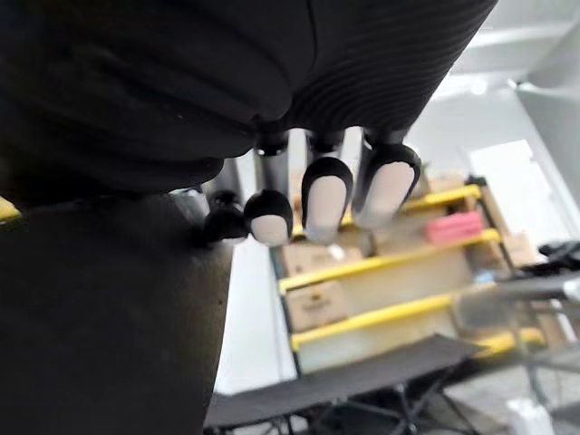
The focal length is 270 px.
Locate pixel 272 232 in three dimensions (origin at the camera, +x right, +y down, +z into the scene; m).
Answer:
(-0.005, 0.001, 0.109)

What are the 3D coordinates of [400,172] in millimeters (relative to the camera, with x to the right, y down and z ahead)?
(40, -19, 95)

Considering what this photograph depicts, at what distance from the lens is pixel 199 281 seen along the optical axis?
77 millimetres

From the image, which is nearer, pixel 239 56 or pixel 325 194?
pixel 239 56

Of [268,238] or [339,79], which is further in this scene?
[268,238]

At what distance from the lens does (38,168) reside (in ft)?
0.172

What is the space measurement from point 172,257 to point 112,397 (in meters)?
0.036

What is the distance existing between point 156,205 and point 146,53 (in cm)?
3.9

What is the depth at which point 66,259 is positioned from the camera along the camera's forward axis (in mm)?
47

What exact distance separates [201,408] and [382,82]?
91 mm

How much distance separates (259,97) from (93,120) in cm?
3.2

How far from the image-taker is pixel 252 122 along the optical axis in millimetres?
71

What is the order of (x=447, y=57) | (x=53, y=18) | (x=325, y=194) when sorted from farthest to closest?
(x=325, y=194) → (x=447, y=57) → (x=53, y=18)

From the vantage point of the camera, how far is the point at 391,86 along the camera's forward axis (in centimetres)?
7.1

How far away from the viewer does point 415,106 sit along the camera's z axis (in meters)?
0.078

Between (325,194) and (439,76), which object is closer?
(439,76)

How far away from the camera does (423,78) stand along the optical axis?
6.7 centimetres

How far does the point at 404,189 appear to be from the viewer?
0.334 feet

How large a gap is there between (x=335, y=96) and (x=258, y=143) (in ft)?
0.140

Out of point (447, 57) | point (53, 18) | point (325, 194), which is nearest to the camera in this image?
point (53, 18)

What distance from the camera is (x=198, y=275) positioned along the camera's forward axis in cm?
7.7

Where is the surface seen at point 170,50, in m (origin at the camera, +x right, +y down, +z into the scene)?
(-0.018, -0.029, 0.044)

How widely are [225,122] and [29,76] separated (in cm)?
3.3
